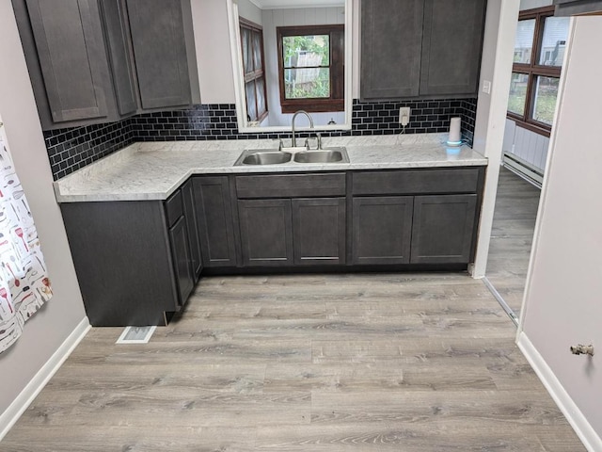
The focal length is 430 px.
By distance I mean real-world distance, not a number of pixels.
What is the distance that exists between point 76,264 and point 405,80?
236 centimetres

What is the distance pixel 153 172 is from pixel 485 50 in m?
2.26

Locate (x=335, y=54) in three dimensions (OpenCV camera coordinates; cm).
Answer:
(28, -139, 349)

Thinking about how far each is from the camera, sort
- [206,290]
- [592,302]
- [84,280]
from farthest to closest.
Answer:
1. [206,290]
2. [84,280]
3. [592,302]

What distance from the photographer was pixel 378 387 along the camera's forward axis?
2.08m

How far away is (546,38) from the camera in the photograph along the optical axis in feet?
16.4

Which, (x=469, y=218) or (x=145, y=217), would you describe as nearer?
(x=145, y=217)

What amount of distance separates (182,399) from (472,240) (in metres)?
2.12

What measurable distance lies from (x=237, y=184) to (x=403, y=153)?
1.19m

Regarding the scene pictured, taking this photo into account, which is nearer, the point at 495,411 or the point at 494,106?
the point at 495,411

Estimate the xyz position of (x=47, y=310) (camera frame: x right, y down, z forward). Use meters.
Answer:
(-1.31, 0.44, 2.23)

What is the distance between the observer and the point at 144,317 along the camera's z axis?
261 centimetres

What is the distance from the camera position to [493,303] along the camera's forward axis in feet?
9.03

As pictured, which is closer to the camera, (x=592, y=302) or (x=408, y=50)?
(x=592, y=302)

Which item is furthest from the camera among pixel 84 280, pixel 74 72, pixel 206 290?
pixel 206 290

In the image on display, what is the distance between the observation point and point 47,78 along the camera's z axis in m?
2.06

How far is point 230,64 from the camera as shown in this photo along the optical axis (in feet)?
10.5

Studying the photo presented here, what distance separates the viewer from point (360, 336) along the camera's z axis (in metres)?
2.47

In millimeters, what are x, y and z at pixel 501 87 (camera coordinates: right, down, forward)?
(1220, -843, 2617)

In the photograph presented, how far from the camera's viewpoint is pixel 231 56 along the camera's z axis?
316cm

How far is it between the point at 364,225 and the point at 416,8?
1427mm

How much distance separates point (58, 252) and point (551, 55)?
209 inches

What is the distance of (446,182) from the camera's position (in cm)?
283
